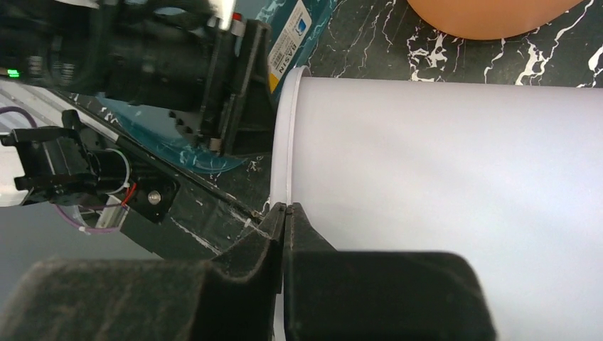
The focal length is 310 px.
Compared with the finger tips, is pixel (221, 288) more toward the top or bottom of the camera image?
bottom
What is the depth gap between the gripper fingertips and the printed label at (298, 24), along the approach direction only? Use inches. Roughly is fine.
11 in
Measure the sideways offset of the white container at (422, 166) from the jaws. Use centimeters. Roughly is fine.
6 cm right
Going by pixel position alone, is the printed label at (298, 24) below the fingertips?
no
